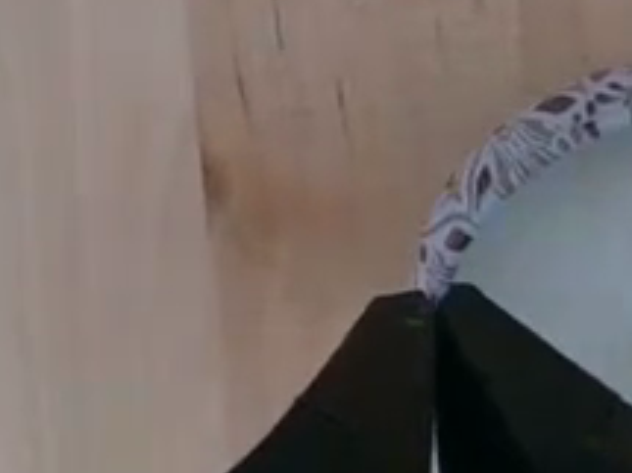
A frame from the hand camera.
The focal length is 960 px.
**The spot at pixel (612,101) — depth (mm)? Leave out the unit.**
102

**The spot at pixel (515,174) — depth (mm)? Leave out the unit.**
103

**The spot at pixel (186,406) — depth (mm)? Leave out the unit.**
147

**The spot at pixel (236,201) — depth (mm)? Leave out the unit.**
137

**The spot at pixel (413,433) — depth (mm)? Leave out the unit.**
71

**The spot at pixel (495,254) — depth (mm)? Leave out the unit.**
109

